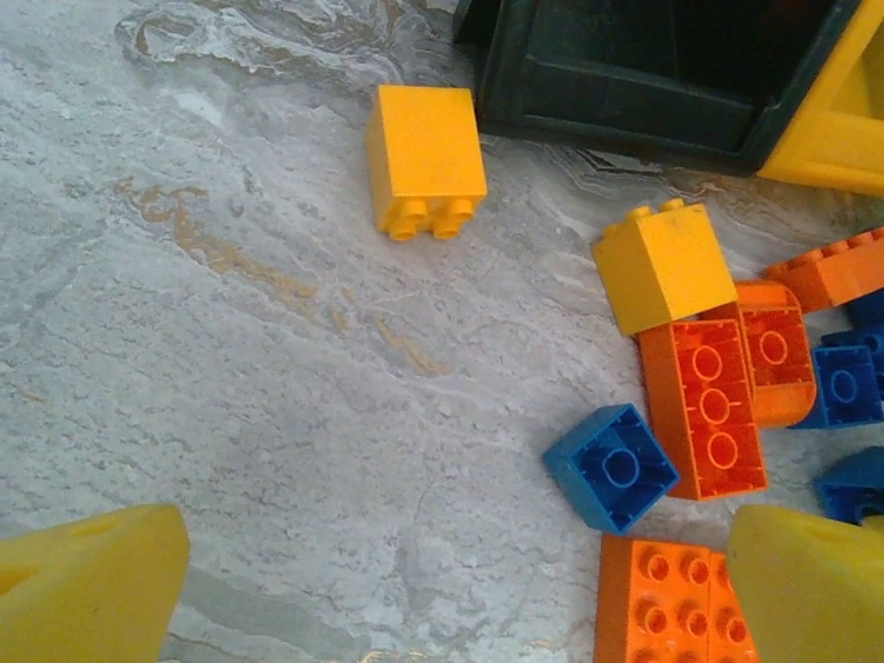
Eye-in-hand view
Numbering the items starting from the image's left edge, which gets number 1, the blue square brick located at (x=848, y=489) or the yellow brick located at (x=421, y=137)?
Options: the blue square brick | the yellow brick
the yellow brick
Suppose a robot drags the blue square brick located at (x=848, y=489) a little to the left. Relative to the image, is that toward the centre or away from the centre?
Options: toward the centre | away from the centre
toward the centre
